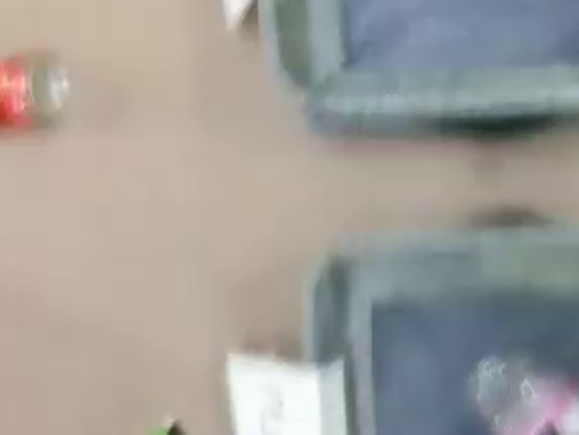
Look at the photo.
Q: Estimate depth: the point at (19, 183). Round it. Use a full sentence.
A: The range from the camera to the point at (19, 183) is 52 centimetres.
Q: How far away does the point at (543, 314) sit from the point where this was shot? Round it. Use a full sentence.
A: The camera is separated from the point at (543, 314) by 43 centimetres.
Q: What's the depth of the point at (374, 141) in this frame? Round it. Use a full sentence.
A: The photo places the point at (374, 141) at a depth of 46 centimetres.
